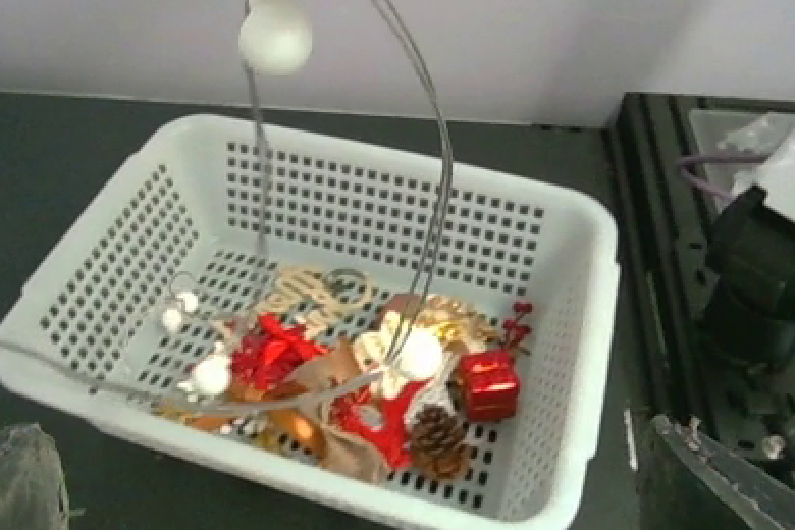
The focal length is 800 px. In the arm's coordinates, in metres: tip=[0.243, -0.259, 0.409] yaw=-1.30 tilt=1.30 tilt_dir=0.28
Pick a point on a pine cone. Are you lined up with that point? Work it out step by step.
Pine cone: pixel (439, 453)
Where the gripper would land if lowered vertically: below the picture
Error right in the picture ≈ 0.037 m
Error up in the picture ≈ 0.222 m
Picture right, in the arm's axes = (cos(yaw), sin(yaw)) = (cos(-1.30), sin(-1.30)) = (0.267, -0.964)
Picture up, in the arm's axes = (-sin(yaw), cos(yaw)) = (0.964, 0.267)
Move = error right × picture right + error up × picture up = 0.037 × (0.267, -0.964) + 0.222 × (0.964, 0.267) = (0.224, 0.024) m
New position = tip + move = (0.243, -0.259) + (0.224, 0.024) = (0.467, -0.235) m
Length of the move = √(0.224² + 0.024²) = 0.225 m
Lined up (within 0.02 m)? 0.225 ≥ 0.02, so no
